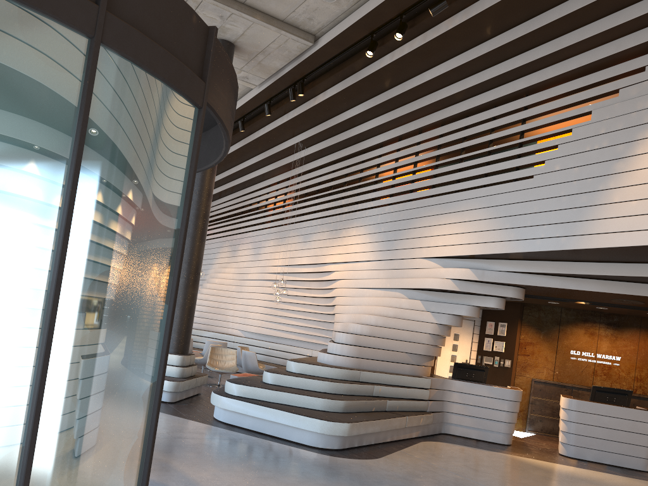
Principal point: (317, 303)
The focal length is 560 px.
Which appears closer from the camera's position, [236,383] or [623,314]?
[236,383]

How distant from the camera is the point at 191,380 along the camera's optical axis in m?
9.06

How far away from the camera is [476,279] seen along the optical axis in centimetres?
859

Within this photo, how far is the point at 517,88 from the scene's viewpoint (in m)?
7.99

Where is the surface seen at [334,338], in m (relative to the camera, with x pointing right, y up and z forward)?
(0.29, -0.61, 9.57)

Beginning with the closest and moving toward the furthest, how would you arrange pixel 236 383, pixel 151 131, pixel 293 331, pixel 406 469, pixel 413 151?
pixel 151 131
pixel 406 469
pixel 236 383
pixel 413 151
pixel 293 331

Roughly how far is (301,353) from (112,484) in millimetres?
11535

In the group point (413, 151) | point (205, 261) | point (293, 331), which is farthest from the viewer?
point (205, 261)

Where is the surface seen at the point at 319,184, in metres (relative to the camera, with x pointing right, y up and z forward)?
(0.04, 2.82, 13.24)

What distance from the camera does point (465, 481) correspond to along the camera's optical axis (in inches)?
244

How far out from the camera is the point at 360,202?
11.6 meters

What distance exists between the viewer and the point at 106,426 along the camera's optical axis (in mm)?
2247

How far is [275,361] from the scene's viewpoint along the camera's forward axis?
47.1 ft

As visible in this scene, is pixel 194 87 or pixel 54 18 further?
pixel 194 87

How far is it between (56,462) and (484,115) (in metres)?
8.35

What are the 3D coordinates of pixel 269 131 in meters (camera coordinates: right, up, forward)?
(-1.10, 3.95, 12.87)

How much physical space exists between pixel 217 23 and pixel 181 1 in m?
7.26

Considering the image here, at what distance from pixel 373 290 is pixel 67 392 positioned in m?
8.67

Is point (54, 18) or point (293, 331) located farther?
point (293, 331)

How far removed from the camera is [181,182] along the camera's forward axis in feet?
8.25

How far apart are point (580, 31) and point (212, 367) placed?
822 cm

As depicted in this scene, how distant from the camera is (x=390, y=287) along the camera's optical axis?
1000 cm

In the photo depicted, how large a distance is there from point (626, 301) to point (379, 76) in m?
5.35
